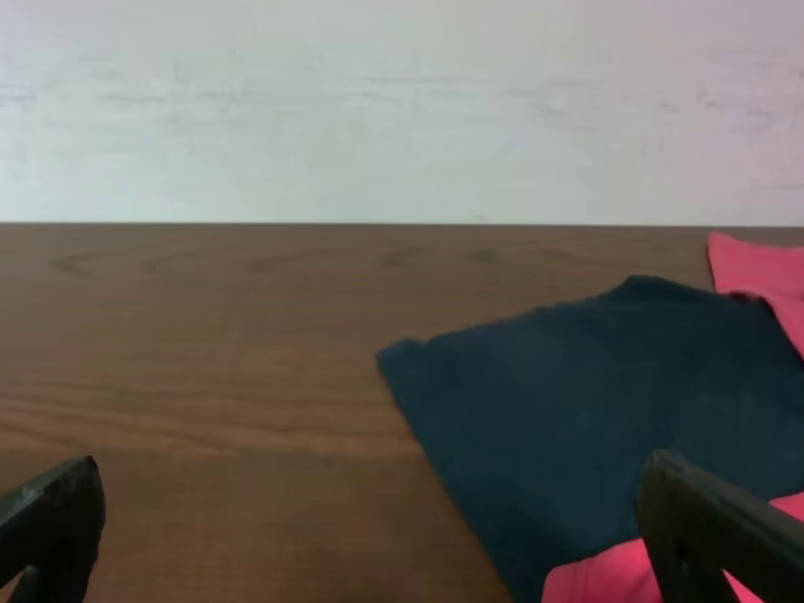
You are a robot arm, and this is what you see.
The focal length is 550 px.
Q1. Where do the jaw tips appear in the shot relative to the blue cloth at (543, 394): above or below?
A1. In the shot, the jaw tips are below the blue cloth at (543, 394).

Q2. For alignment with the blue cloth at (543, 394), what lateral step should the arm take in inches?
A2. 4.5 in right.

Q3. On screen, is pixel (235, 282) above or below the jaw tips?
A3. Pixel (235, 282) appears above the jaw tips in the image.

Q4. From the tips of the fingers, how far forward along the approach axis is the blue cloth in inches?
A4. About 8.9 in along the axis.

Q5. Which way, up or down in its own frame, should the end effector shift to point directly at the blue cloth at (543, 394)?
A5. It's down.

